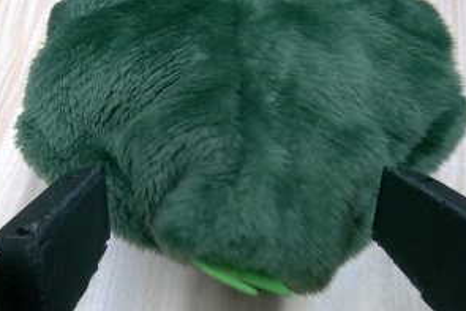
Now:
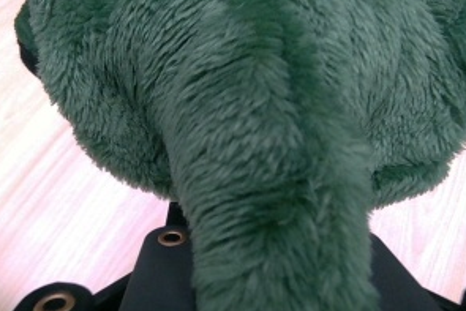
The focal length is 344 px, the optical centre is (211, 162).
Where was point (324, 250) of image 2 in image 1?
moved
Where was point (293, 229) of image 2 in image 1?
moved
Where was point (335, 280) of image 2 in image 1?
moved
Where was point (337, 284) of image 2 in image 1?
moved
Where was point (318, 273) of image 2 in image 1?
moved
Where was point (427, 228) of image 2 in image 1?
hidden
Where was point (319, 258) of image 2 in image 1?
moved
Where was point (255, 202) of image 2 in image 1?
moved
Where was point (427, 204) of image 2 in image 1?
hidden
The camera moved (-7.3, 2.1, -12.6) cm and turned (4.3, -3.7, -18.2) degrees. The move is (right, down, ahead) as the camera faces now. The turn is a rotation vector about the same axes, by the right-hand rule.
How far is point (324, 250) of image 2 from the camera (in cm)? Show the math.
In image 1: it moved, so can't triangulate
Estimated depth ~ 5.7 cm
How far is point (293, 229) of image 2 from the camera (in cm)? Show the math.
In image 1: it moved, so can't triangulate
Estimated depth ~ 5.7 cm
